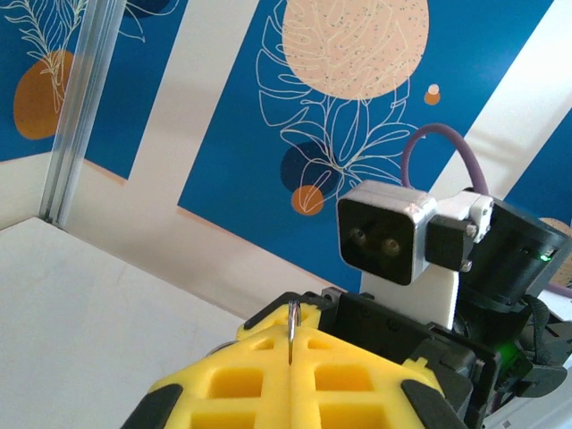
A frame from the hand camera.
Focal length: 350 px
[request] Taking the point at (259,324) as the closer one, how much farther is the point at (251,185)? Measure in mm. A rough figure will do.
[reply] ~508 mm
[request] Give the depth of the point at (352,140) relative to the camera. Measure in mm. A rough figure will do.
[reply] ~630 mm
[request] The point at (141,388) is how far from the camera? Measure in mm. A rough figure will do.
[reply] ~475 mm
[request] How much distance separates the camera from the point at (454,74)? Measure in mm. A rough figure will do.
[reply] ~578 mm
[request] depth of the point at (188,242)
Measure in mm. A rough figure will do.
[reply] ~731 mm
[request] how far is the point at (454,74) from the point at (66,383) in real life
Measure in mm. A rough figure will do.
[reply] ~724 mm
